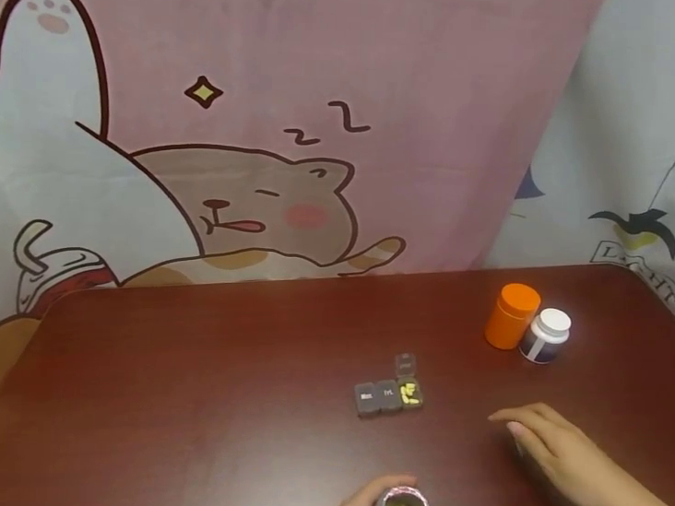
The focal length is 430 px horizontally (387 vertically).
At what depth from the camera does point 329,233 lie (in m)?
0.67

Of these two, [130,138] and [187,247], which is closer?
[130,138]

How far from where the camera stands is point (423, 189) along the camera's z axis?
0.60m

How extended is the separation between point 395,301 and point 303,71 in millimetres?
428

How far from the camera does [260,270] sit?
73.2 centimetres

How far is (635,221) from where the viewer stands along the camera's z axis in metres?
0.66

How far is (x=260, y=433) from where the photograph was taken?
554 millimetres

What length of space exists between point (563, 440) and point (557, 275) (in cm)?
41.6

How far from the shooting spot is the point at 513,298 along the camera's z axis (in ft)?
1.89

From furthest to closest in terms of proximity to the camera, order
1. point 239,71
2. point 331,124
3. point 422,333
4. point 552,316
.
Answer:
point 422,333 → point 552,316 → point 331,124 → point 239,71

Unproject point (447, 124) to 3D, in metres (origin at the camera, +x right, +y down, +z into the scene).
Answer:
(0.136, -0.175, 0.514)

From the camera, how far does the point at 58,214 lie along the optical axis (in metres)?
0.62

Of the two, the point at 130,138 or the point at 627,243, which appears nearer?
the point at 130,138

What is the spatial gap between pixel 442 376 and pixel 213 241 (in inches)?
16.12

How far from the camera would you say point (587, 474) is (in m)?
0.40

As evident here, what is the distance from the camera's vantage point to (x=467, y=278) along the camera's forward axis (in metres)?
0.76

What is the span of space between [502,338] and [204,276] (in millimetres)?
489

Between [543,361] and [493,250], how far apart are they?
0.692 feet

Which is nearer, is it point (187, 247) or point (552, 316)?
point (552, 316)

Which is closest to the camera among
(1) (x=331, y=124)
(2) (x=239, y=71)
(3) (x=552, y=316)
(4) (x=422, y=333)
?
(2) (x=239, y=71)

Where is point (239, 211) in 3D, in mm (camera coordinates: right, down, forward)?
(-143, -67, 626)

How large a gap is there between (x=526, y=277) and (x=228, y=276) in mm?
529

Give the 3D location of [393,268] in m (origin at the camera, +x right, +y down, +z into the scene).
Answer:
(0.099, 0.030, 0.756)
